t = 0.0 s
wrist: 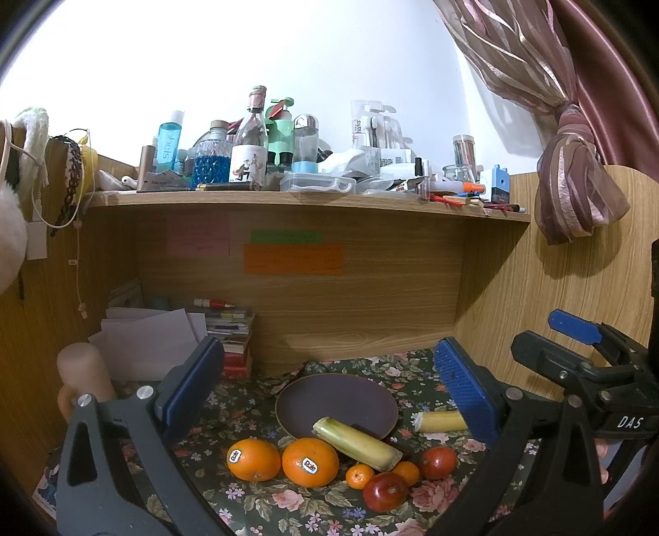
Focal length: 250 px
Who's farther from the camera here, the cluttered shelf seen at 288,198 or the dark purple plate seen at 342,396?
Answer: I think the dark purple plate.
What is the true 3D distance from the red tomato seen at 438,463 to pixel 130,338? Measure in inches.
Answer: It comes to 19.1 inches.
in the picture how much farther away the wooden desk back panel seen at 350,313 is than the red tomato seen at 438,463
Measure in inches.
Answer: 13.5 inches behind.
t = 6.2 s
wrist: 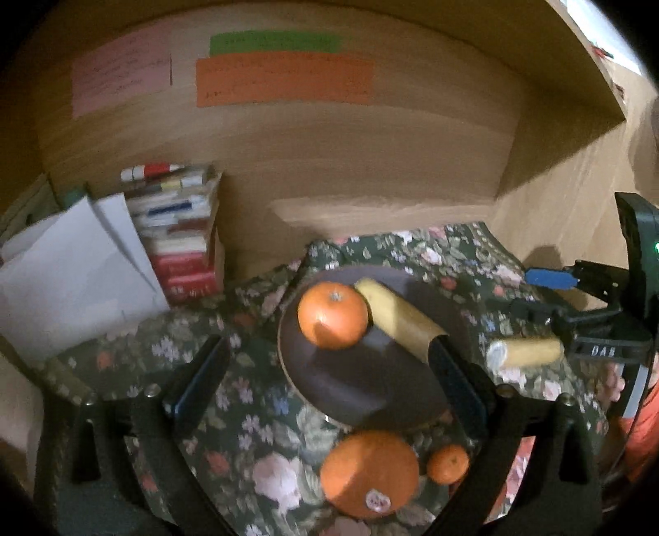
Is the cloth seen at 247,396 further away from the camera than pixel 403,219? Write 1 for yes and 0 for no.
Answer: 0
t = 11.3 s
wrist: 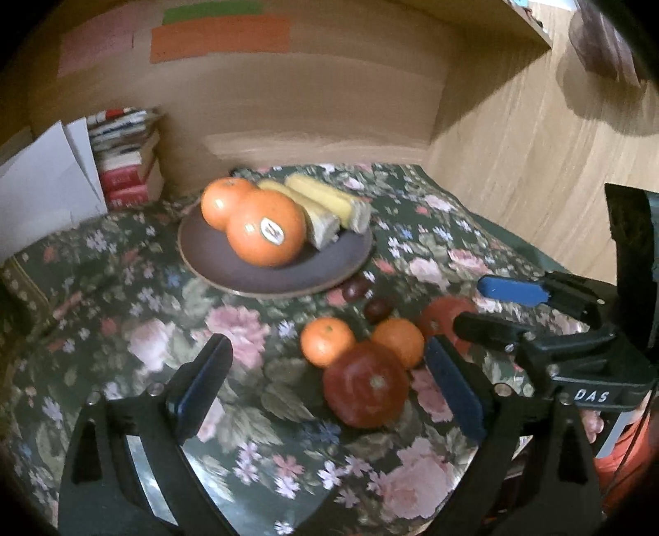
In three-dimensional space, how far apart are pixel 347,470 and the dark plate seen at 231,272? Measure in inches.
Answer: ~6.7 inches
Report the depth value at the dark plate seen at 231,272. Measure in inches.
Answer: Somewhere near 8.0 inches.
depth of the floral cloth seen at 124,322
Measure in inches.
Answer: Its depth is about 6.0 inches.
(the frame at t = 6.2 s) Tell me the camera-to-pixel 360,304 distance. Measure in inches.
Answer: Around 8.7 inches.
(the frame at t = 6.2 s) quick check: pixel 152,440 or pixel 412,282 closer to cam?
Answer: It's pixel 152,440.
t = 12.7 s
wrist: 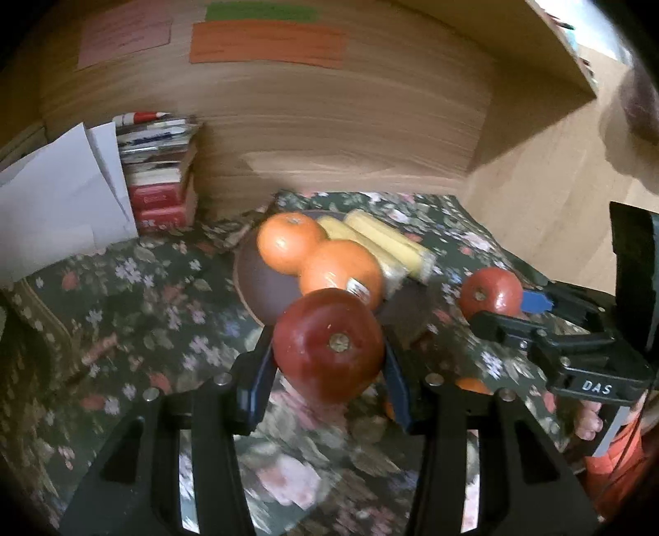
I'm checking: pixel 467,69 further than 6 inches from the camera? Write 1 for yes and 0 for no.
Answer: 1
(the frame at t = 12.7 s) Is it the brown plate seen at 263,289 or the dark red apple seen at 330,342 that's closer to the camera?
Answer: The dark red apple, by the look of it.
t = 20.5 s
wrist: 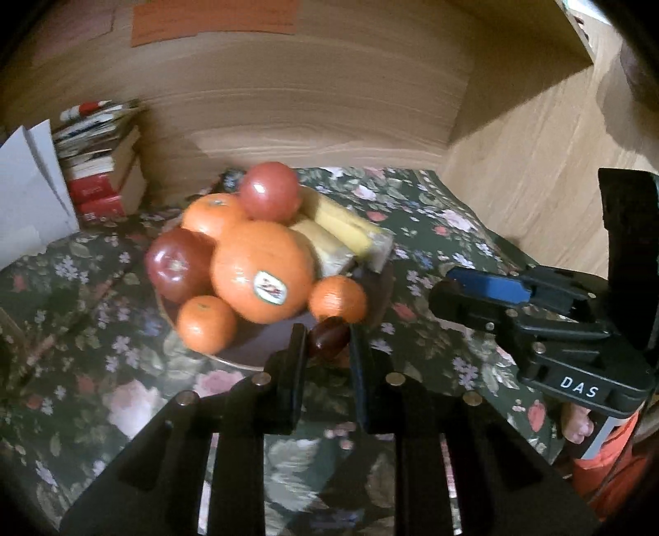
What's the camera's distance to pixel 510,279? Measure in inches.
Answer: About 5.1 inches.
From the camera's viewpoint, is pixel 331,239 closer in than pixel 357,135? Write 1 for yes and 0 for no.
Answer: 1
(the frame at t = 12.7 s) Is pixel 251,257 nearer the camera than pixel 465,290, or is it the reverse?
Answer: Pixel 465,290.
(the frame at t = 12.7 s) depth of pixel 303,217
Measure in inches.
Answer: Roughly 9.3 inches.
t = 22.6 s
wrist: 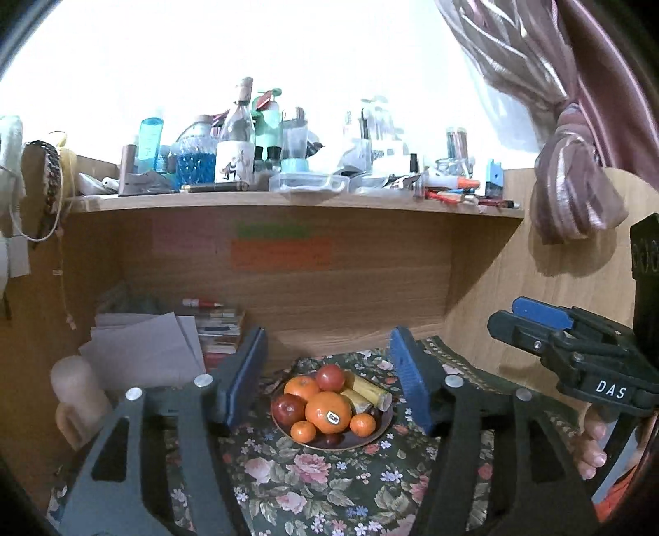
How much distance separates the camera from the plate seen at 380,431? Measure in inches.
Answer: The camera is 12.0 inches from the plate seen at 380,431.
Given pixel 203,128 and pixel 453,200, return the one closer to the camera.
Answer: Pixel 203,128 is closest.
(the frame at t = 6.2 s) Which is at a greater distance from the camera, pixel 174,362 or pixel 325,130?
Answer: That's pixel 325,130.
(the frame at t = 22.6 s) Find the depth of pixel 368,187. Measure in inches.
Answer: Somewhere near 11.8 inches.
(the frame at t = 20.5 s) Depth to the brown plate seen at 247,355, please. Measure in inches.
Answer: Roughly 5.5 inches from the viewpoint.
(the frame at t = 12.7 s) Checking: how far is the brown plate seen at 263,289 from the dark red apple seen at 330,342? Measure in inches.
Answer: 5.5 inches or so.
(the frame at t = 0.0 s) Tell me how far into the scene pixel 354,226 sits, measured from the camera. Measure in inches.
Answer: Somewhere near 20.6 inches.
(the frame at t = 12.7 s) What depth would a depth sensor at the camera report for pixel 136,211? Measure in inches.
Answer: Roughly 8.5 inches.
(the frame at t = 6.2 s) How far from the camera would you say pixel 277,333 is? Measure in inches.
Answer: I'd say 9.6 inches.
